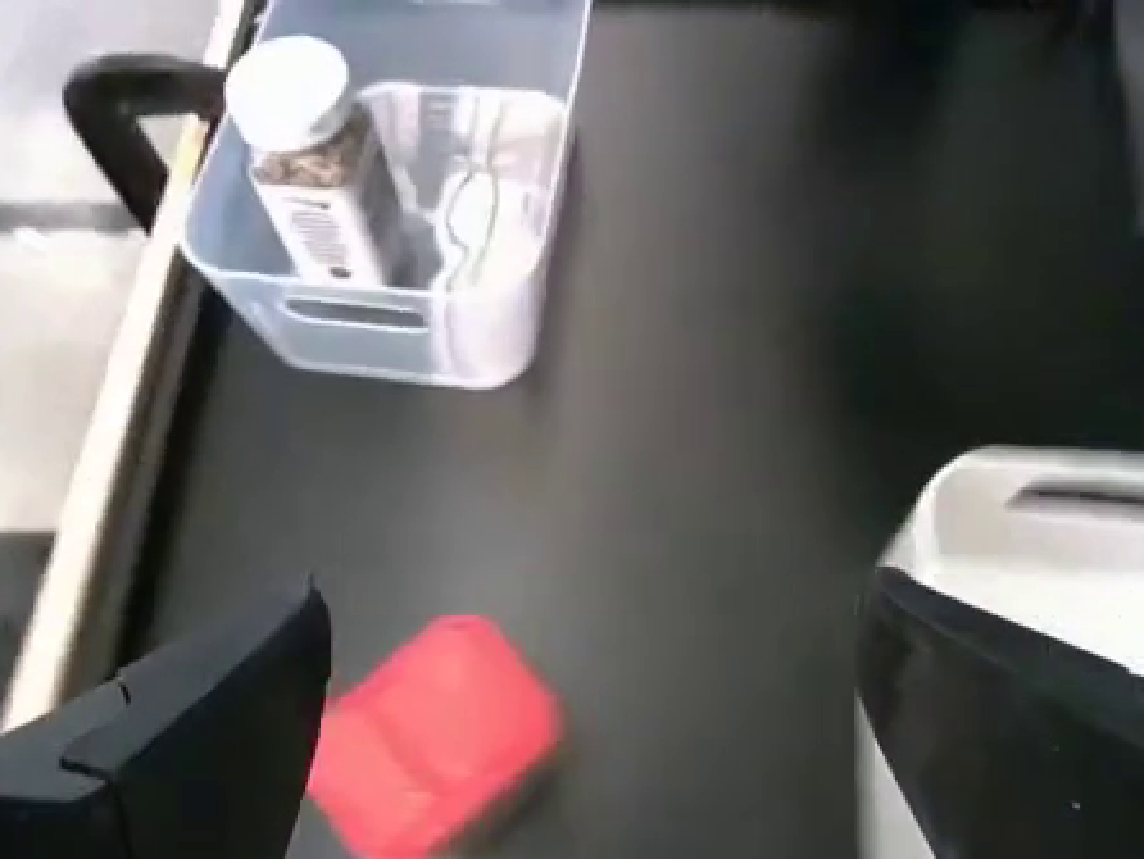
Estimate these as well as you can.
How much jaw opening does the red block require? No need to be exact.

Approx. 8 centimetres

